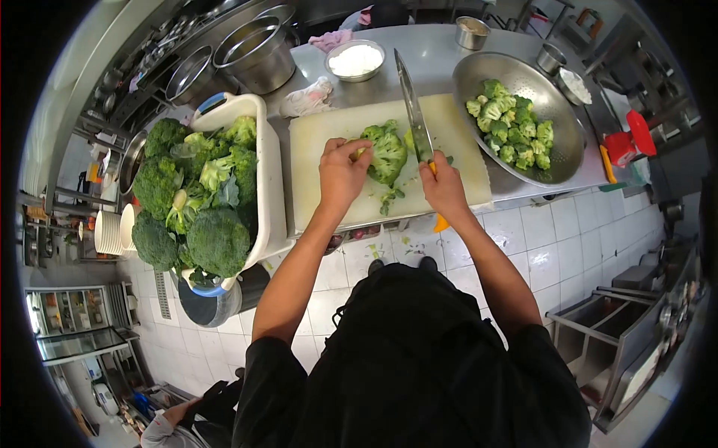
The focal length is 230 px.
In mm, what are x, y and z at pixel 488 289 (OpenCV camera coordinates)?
(212, 106, 346)

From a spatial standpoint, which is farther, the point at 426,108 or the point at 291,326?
the point at 426,108

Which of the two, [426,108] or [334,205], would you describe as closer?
[334,205]

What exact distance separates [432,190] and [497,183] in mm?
277

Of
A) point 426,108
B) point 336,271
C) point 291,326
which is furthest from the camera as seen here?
point 336,271

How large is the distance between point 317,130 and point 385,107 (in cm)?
19.2

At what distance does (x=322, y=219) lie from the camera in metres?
0.341

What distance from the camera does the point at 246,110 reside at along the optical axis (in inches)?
17.21

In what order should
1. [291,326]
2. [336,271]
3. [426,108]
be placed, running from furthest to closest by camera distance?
[336,271] → [426,108] → [291,326]

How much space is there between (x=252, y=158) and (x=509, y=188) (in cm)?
61.6

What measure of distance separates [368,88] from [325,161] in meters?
0.401

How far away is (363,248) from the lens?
1.381 meters

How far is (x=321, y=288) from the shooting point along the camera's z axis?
141.1 centimetres

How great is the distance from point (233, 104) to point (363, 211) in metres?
0.413

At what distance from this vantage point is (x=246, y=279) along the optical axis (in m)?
1.115

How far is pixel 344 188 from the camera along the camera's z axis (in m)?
0.341

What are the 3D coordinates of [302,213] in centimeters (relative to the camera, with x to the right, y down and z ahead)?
(-14.7, -3.2, 51.9)

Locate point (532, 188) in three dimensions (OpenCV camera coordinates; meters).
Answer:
(0.464, -0.109, 0.507)

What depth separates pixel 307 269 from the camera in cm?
33.2

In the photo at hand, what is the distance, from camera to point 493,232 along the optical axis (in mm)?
1298

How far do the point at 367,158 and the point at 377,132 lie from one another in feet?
0.310

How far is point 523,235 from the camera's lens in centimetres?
130.3
